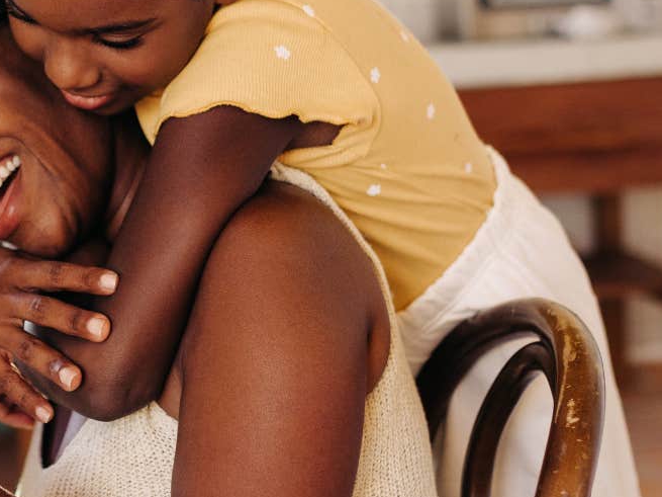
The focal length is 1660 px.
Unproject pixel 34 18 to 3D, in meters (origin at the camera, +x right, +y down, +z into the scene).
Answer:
(-0.23, -0.18, 1.30)

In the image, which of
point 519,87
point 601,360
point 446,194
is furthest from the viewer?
point 519,87

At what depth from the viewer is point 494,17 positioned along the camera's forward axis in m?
4.62

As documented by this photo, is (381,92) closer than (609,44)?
Yes

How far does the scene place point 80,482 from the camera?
4.22ft

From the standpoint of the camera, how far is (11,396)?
1.40m

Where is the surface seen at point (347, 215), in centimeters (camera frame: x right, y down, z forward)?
(1, -3, 148)

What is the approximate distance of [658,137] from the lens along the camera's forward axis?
4378 millimetres

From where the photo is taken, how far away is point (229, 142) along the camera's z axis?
50.4 inches

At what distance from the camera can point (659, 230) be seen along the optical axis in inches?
204

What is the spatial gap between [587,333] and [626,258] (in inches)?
145

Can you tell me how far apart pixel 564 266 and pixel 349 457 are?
59cm

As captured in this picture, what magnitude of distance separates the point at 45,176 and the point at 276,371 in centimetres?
39

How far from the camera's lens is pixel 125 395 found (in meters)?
1.24

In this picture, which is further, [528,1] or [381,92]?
[528,1]

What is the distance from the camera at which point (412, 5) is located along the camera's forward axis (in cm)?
487

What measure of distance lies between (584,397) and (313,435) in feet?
0.69

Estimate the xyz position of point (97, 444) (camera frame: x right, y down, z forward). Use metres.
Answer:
(-0.18, 0.15, 1.29)

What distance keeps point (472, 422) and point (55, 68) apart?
1.81 feet

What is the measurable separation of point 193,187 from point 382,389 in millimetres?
207

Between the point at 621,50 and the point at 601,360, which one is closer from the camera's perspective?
the point at 601,360

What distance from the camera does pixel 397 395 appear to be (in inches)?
50.4

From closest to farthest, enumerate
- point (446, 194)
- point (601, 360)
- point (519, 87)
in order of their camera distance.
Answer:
point (601, 360) → point (446, 194) → point (519, 87)
